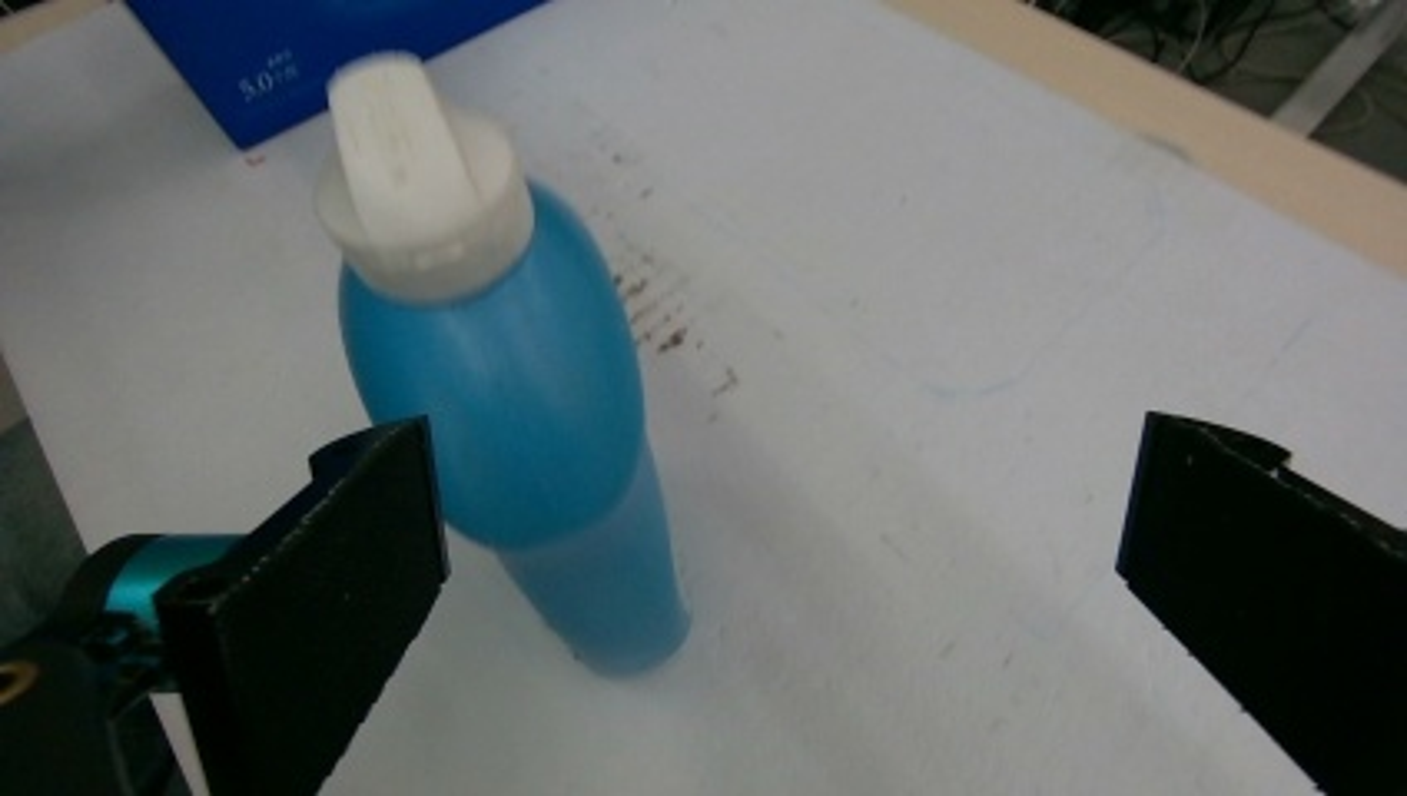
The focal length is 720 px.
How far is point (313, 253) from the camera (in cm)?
36.7
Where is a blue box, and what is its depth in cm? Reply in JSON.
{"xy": [257, 51], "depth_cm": 38.0}
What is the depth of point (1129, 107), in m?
0.418
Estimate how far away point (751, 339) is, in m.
0.326
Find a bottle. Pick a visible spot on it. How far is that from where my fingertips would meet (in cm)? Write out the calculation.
Where the fingertips would meet: at (759, 439), depth ~ 11.2 cm
Bottle: at (486, 326), depth ~ 12.3 cm
Ahead = object depth - fingertip depth = 12.3 - 11.2 = 1.1 cm
Right of the fingertips ~ -4.6 cm
Down from the fingertips ~ -1.9 cm
Straight-line distance = sqrt(ahead**2 + right**2 + down**2) = sqrt(1.1**2 + (-4.6)**2 + (-1.9)**2) = 5.1 cm
